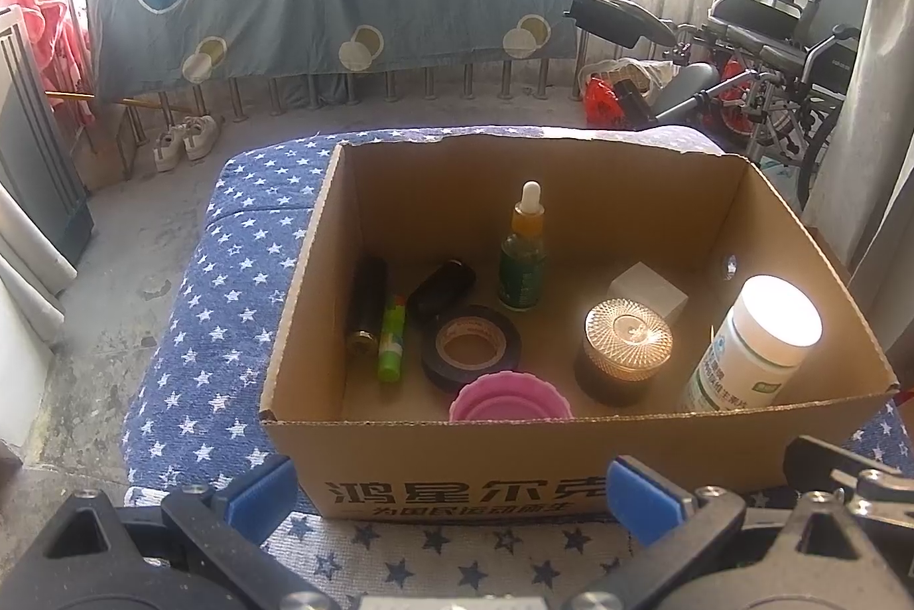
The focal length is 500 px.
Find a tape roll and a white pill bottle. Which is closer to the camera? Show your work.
Tape roll: pixel (471, 346), depth ≈ 34.2 cm
White pill bottle: pixel (753, 350), depth ≈ 22.8 cm
Depths: 22.8 < 34.2
Closer: white pill bottle
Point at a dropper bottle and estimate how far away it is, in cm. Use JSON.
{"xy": [522, 260], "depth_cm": 33.5}
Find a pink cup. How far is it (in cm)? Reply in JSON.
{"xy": [507, 400], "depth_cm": 29.8}
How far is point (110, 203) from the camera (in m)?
1.408
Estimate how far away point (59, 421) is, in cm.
85.1
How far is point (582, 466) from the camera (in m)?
0.218
